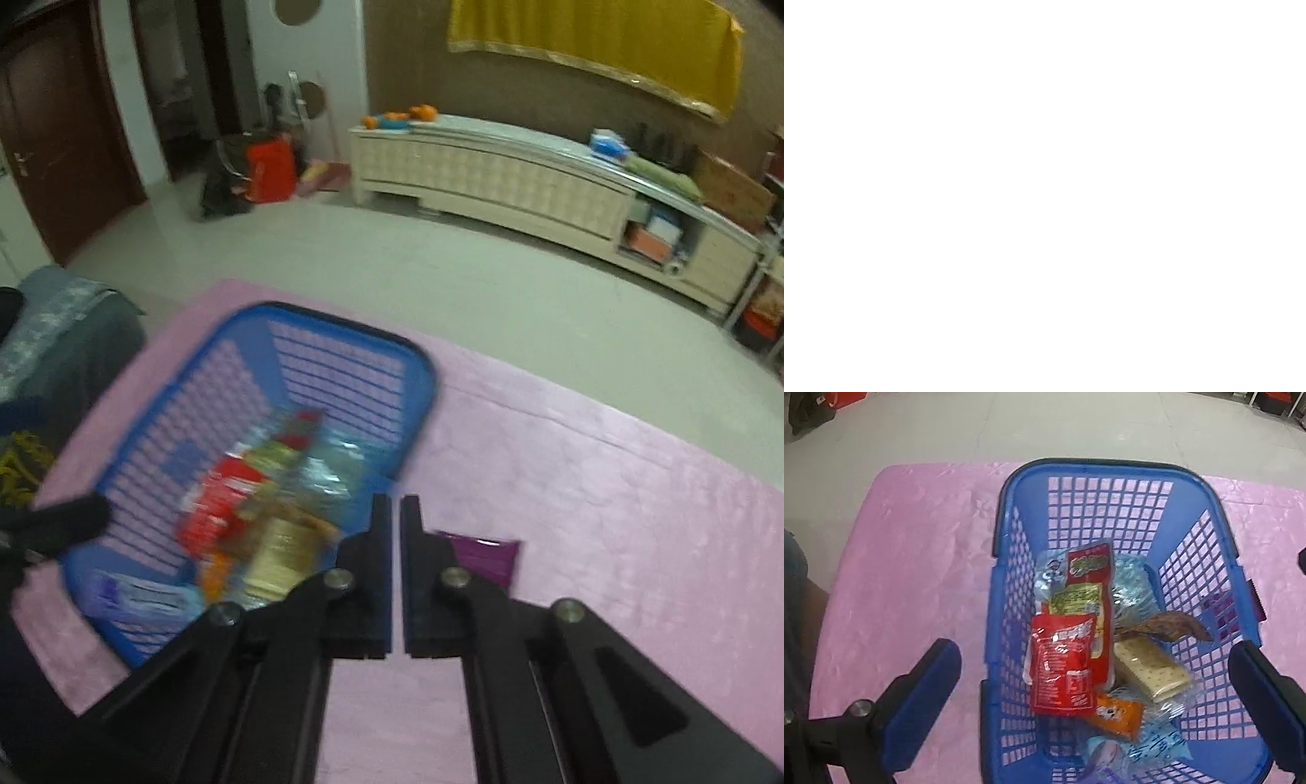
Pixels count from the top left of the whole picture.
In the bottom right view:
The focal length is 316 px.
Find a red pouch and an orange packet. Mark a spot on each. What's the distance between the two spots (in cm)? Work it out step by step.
Red pouch: pixel (1062, 669), depth ≈ 23.5 cm
Orange packet: pixel (1118, 715), depth ≈ 19.8 cm
Offset in the image plane ≈ 4.7 cm
Depth offset = 23.5 - 19.8 = 3.7 cm
Straight-line distance = √(offset in the image plane² + depth offset²) = √(4.7² + 3.7²) = 6.0 cm
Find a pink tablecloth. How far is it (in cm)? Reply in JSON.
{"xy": [908, 522], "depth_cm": 34.3}
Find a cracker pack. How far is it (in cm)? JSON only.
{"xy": [1152, 664], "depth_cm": 24.1}
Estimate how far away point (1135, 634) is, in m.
0.279
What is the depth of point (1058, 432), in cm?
110.5
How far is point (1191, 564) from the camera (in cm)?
27.5
